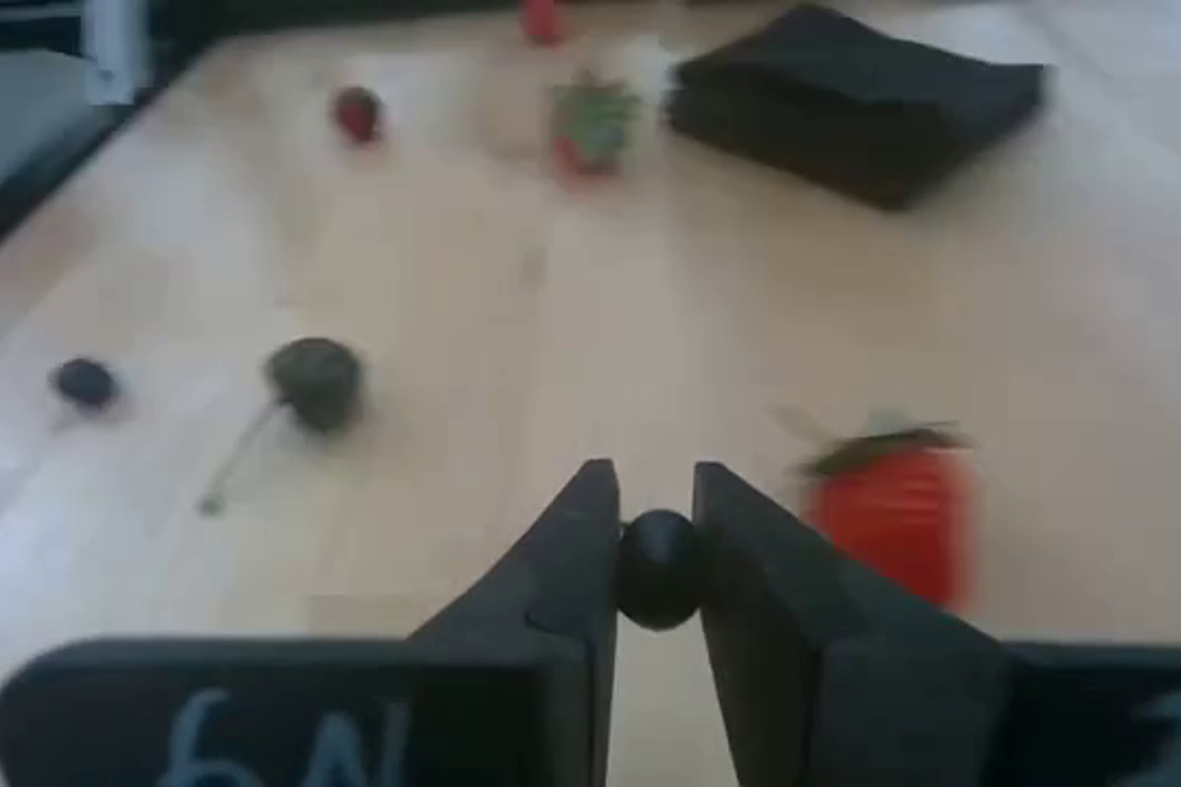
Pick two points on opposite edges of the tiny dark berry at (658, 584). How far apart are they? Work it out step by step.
Actual size ≈ 1.5 cm
Opposite edges: (655, 630), (665, 510)
Size in pixels = √((665 − 655)² + (630 − 510)²) = 120 px
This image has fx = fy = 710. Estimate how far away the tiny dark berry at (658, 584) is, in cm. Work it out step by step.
Depth = focal length × actual size ÷ size in pixels = 710 × 1.5 ÷ 120 = 8.9 cm
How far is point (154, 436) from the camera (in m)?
0.196
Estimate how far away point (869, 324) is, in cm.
20.6
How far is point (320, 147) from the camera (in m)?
0.326
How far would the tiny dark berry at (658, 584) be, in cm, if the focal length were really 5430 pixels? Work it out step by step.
Depth = focal length × actual size ÷ size in pixels = 5430 × 1.5 ÷ 120 = 67.9 cm
